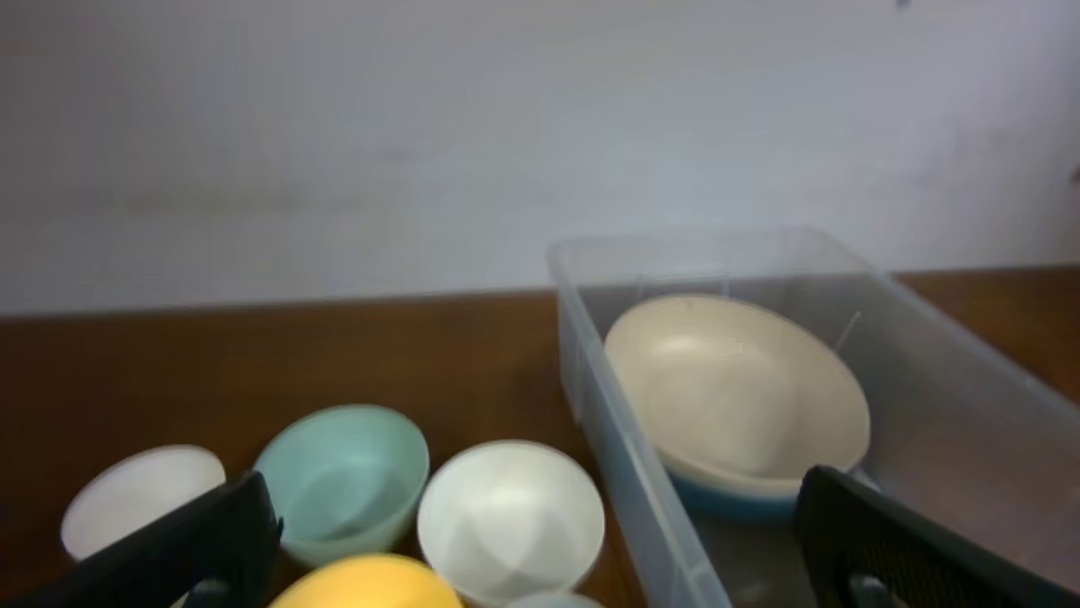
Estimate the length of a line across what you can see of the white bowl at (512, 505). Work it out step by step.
Real span ≈ 12.2 cm
Edges: (421, 541), (600, 500)
Span in pixels = √((600 − 421)² + (541 − 500)²) = 184 px
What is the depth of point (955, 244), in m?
0.742
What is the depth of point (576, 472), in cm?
39.1
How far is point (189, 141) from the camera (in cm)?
53.2
